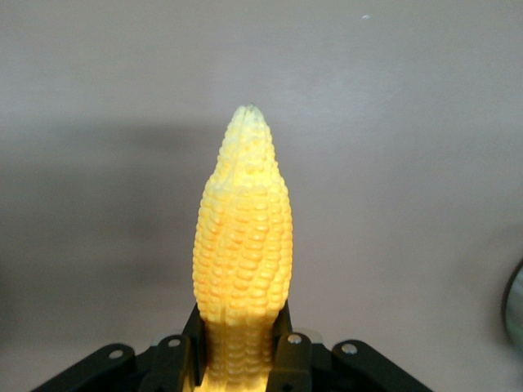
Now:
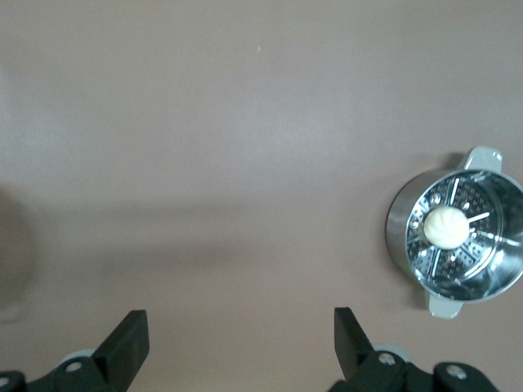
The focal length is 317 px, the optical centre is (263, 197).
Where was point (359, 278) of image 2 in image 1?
[459, 355]
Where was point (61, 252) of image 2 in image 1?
[52, 311]
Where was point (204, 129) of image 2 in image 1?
hidden
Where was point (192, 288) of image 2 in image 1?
hidden
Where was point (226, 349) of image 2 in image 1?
out of view
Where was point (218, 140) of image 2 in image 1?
[288, 164]
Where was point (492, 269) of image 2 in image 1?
out of view
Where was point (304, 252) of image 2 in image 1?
[392, 321]
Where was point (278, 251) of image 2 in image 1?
[357, 318]
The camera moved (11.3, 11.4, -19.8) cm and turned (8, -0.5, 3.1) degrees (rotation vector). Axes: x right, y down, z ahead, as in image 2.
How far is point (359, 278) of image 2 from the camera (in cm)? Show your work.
Same point in image 1: (459, 355)
Lens distortion: small
Corrected for the turn = (459, 355) rotated by (-8, 0.5, -3.1) degrees = (490, 404)
Disparity in x = 490 - 359 = 131 px
Pixels from centre = 490 - 263 = 227 px
Depth = (focal length * move right - pixels from centre * move ahead) / disparity = (317 * 11.3 - 227 * (-19.8)) / 131 = (3582.1 - (-4494.6)) / 131 = 8076.7 / 131 = 61.7 cm
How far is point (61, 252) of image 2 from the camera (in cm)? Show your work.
Same point in image 1: (52, 311)
Lens distortion: small
Corrected for the turn = (52, 311) rotated by (-8, 0.5, -3.1) degrees = (50, 375)
Disparity in y = 375 - 252 = 123 px
Pixels from centre = 375 - 197 = 178 px
Depth = (focal length * move down - pixels from centre * move ahead) / disparity = (317 * 11.4 - 178 * (-19.8)) / 123 = (3613.8 - (-3524.4)) / 123 = 7138.2 / 123 = 58.0 cm
